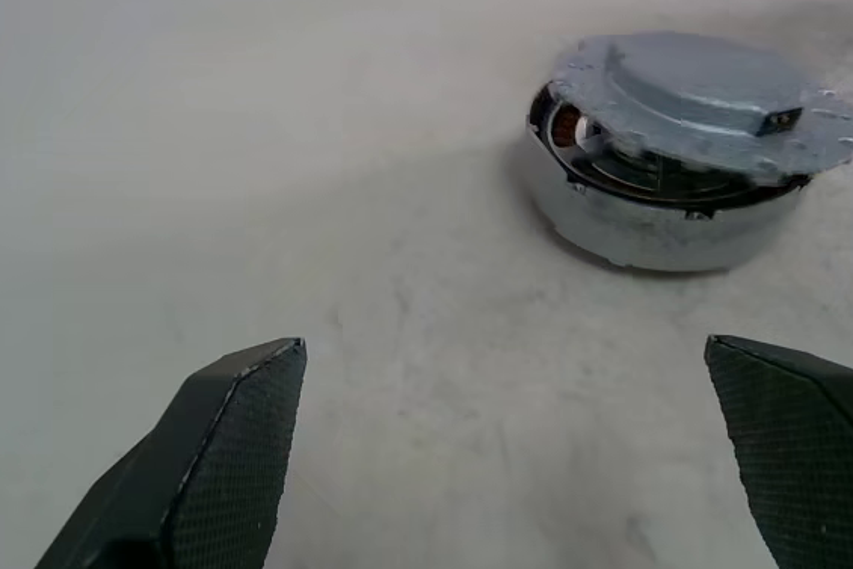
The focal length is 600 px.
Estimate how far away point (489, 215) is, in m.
0.21
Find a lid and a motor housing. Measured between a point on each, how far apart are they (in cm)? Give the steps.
Lid: pixel (710, 95), depth ≈ 16.3 cm
Motor housing: pixel (643, 227), depth ≈ 17.1 cm
Difference in the image plane ≈ 3.9 cm
Depth difference = 17.1 − 16.3 = 0.8 cm
Distance = √(difference in the image plane² + depth difference²) = √(3.9² + 0.8²) = 4.0 cm
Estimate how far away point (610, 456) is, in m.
0.15
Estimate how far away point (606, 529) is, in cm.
13.6
